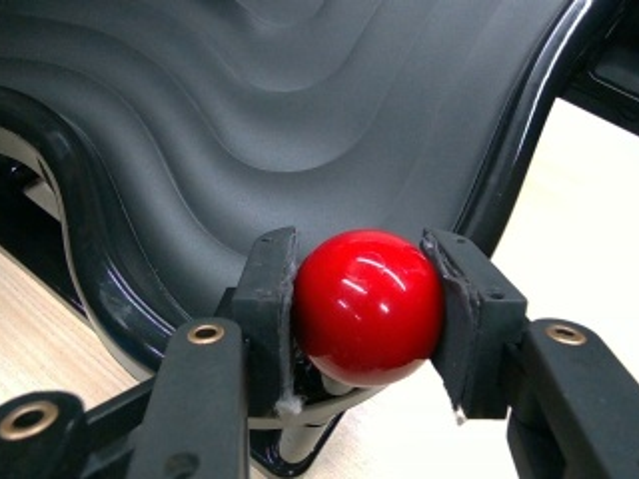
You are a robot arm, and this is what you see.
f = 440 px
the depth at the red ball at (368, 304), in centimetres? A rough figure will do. 8 cm.
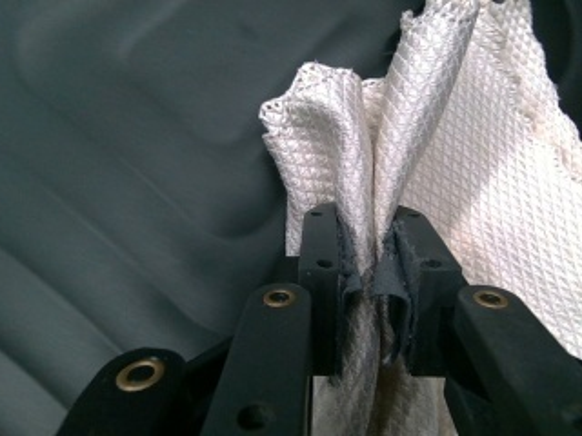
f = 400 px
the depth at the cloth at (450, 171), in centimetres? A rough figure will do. 15 cm.
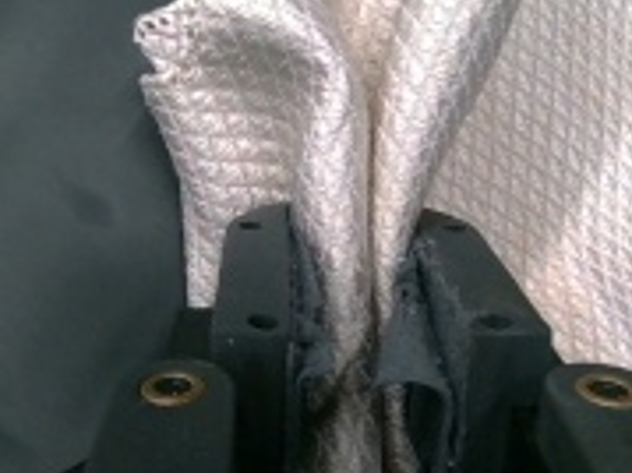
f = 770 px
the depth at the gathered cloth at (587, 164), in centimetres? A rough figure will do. 14 cm.
